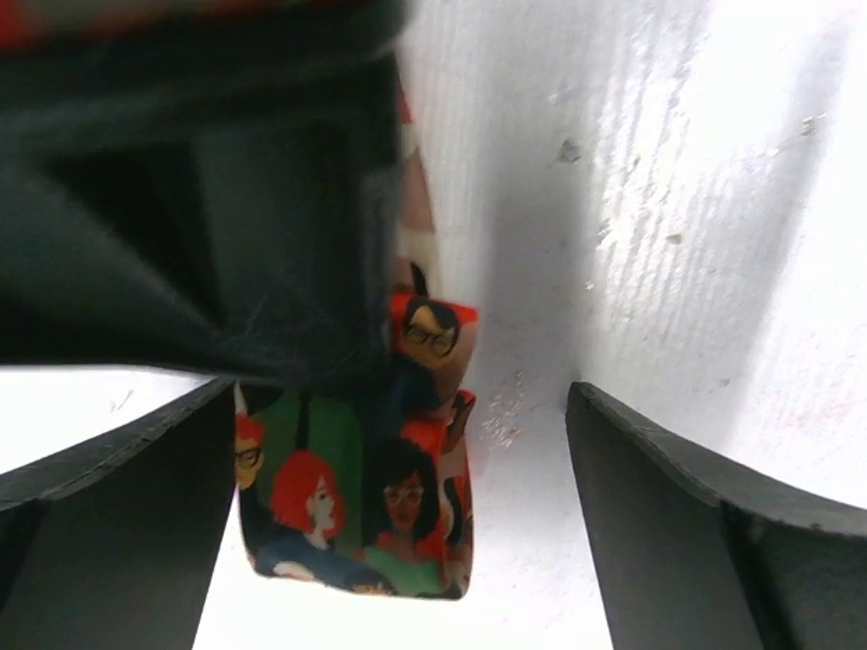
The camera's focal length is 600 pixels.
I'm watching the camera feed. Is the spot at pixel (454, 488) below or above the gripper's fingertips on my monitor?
below
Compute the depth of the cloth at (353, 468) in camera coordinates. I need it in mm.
109
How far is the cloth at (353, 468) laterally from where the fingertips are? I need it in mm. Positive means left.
+8
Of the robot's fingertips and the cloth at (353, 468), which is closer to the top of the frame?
the robot's fingertips
